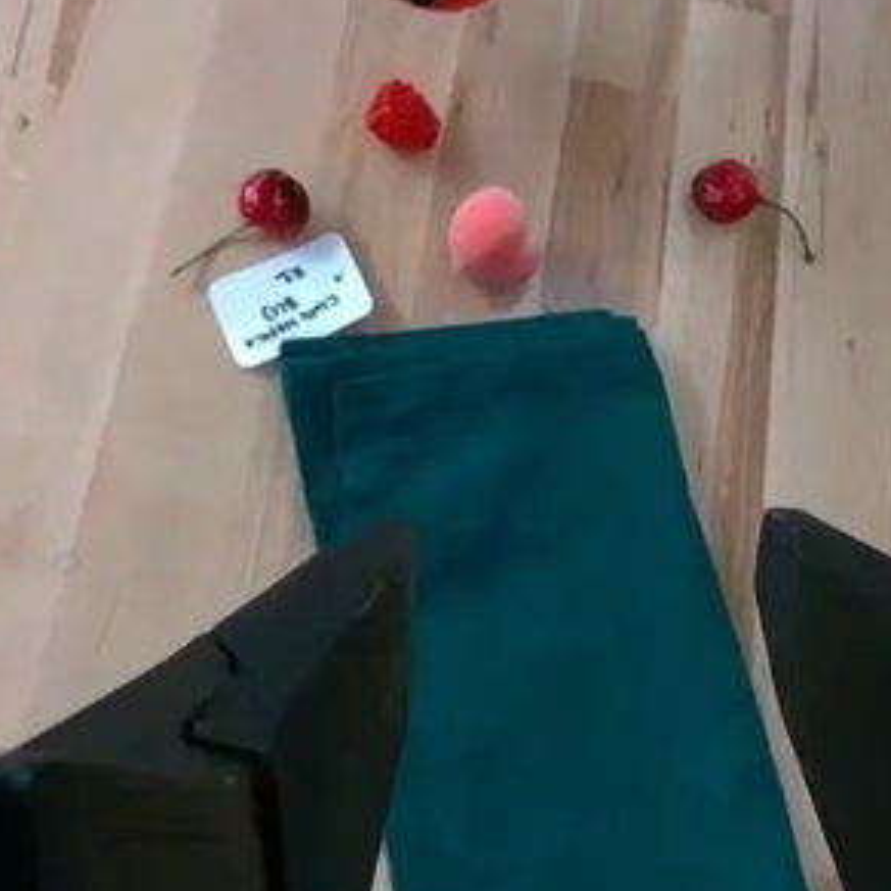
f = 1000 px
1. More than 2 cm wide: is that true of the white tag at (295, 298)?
Yes
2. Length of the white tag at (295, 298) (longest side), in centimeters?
5.0 cm
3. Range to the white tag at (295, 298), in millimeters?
340 mm
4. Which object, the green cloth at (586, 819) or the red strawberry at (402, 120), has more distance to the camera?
The red strawberry
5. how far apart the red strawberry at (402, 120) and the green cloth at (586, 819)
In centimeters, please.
23.9 cm
